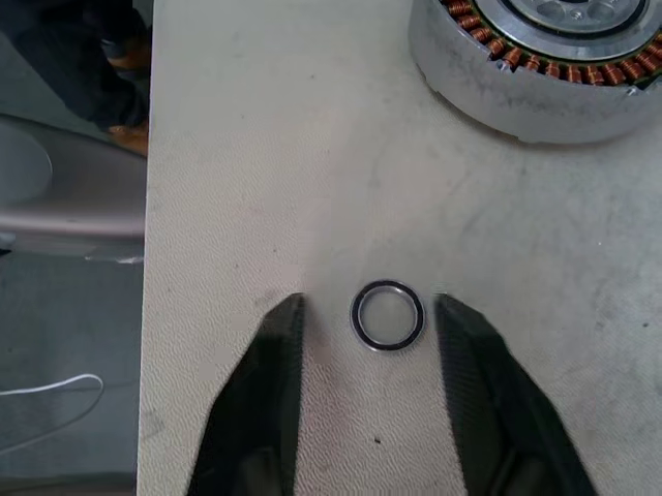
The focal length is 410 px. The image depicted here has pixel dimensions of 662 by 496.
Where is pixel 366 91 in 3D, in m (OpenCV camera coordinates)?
(0.013, -0.051, 0.135)

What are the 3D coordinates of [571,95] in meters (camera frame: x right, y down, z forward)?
(0.066, -0.041, 0.110)

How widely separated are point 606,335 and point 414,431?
2.22 inches

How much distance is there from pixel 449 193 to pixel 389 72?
4.8cm

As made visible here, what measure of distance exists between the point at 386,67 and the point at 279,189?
0.187ft

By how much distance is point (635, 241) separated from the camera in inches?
4.46

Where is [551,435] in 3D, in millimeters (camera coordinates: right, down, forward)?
(35, 30, 64)

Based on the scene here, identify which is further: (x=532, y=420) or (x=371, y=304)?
(x=371, y=304)

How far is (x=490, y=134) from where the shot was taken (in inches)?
5.00

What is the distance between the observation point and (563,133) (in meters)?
0.12

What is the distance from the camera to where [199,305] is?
111 mm

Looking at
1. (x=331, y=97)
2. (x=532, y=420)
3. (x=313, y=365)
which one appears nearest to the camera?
(x=532, y=420)

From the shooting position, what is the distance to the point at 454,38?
4.54 inches

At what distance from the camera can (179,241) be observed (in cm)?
11.7

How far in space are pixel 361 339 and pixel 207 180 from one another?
0.07m

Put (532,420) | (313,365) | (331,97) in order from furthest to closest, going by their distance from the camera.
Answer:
(331,97) > (313,365) > (532,420)

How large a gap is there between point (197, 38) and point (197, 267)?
0.283 ft

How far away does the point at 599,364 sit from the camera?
0.339 ft

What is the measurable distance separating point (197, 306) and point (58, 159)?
0.822ft

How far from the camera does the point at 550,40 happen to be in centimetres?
11.2

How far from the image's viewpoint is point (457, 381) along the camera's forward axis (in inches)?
3.21

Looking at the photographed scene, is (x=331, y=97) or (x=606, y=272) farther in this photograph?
(x=331, y=97)

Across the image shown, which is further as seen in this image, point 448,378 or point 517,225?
point 517,225
